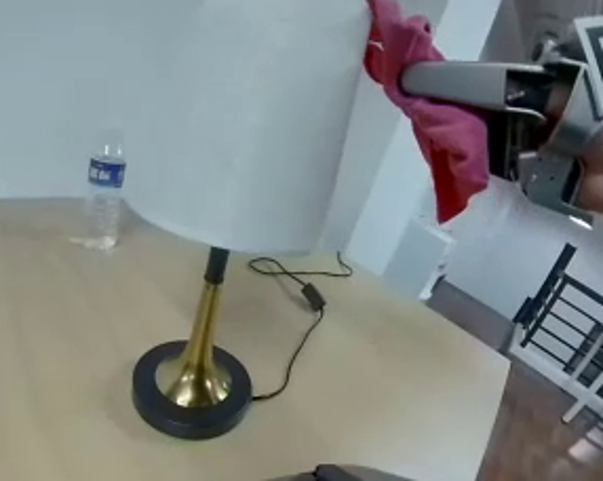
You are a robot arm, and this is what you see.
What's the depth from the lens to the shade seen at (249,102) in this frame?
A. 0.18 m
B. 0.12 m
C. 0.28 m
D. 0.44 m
A.
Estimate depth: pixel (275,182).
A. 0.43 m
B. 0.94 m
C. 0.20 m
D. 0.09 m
C.
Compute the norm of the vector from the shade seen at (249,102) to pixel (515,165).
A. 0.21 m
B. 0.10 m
A.
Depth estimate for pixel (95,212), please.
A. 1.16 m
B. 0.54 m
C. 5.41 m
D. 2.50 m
B.
